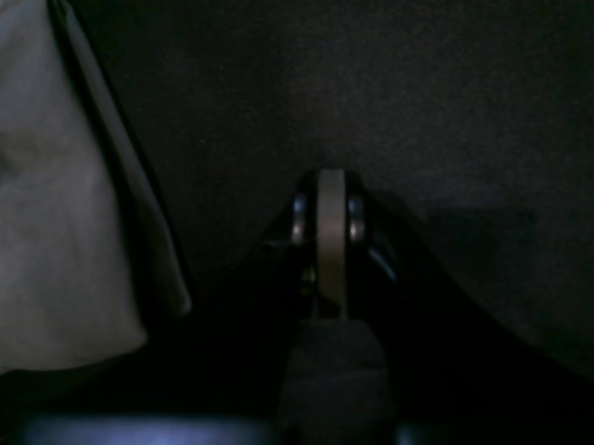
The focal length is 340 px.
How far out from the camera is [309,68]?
15.2cm

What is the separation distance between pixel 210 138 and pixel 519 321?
6.73 inches

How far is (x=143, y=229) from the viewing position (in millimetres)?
194

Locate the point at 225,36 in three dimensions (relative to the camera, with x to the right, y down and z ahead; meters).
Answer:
(-0.033, -0.087, 0.164)

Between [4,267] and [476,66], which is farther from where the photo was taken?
[4,267]

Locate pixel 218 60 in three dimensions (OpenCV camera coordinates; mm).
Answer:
(-37, -78, 168)

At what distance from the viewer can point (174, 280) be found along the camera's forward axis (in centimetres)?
19.7

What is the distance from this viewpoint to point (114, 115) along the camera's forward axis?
0.188 m

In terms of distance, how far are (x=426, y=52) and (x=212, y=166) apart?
0.375 ft

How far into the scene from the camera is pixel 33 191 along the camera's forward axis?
0.193 meters

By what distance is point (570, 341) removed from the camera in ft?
0.446

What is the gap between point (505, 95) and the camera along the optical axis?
0.126m

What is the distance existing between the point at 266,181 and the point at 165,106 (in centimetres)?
6.7

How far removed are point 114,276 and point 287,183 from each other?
4.08 inches

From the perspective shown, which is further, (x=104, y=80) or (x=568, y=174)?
(x=104, y=80)

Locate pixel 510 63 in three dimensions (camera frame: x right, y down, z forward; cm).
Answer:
(8.3, -6.2, 12.3)

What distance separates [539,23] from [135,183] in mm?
198

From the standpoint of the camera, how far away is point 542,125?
124 mm

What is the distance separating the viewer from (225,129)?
174 millimetres

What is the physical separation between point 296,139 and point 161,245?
0.095 m

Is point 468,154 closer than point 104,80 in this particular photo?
Yes
